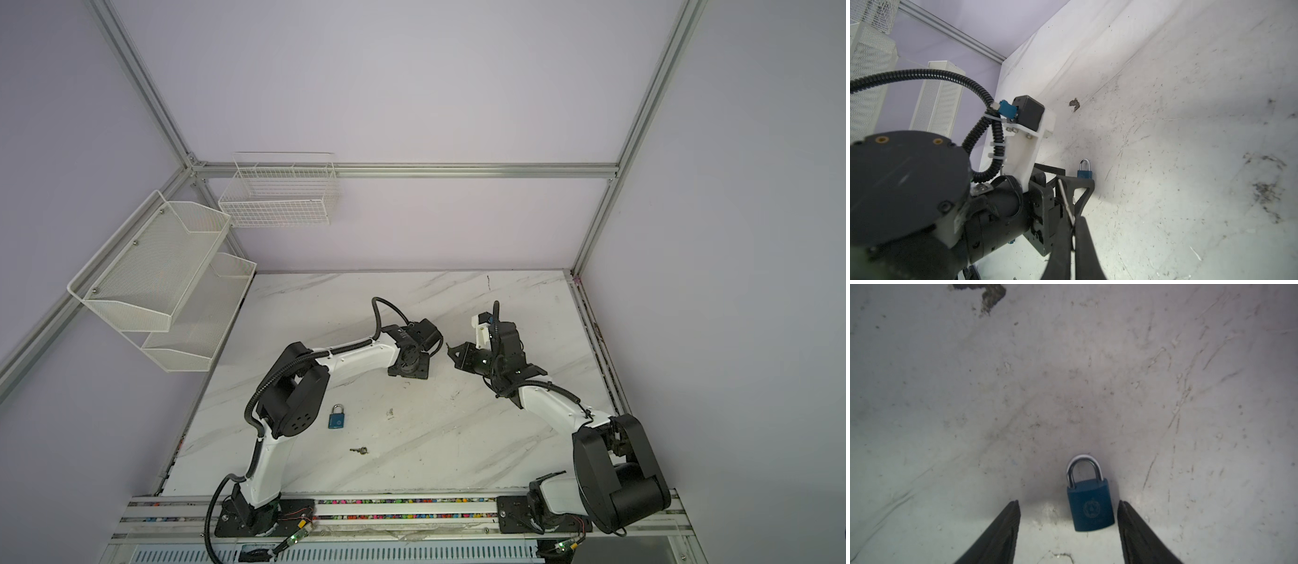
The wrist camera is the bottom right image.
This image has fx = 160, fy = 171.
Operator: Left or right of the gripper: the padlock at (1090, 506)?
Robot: right
